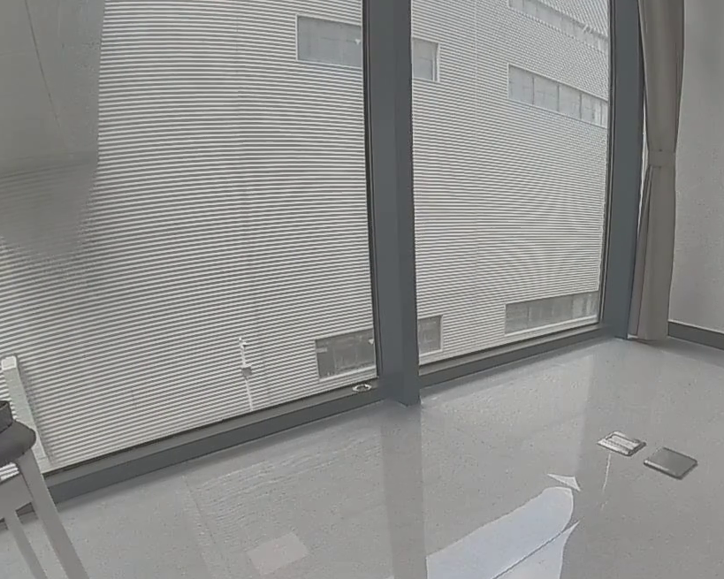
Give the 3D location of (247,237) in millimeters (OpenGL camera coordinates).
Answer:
(-350, 165, -1440)

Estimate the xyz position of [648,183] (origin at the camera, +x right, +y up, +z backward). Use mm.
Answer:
(1467, 638, -2170)

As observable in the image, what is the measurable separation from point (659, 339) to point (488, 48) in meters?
1.763

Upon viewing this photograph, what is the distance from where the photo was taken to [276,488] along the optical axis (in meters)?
1.114

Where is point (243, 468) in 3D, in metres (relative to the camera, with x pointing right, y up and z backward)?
(-0.350, -0.487, -1.228)

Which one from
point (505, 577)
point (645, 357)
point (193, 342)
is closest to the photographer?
point (505, 577)

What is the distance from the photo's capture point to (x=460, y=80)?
1750 mm

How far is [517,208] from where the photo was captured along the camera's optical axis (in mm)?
1980

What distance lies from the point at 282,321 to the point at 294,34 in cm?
91.5

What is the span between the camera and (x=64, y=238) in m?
1.177

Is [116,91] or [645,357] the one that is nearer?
[116,91]

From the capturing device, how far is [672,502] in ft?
2.785

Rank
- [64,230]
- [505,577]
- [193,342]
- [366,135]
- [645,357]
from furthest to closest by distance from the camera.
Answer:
[645,357] > [366,135] > [193,342] > [64,230] > [505,577]

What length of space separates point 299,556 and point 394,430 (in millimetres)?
618

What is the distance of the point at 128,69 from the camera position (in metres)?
1.219

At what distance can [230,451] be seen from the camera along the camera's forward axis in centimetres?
134.5

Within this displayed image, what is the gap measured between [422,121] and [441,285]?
62.0 cm

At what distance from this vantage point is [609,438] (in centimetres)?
120.7

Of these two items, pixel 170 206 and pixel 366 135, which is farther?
pixel 366 135

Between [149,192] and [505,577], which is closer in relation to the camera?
[505,577]

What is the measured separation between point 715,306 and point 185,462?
2.609m

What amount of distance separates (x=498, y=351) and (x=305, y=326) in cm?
88.4

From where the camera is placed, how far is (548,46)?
198.1 centimetres
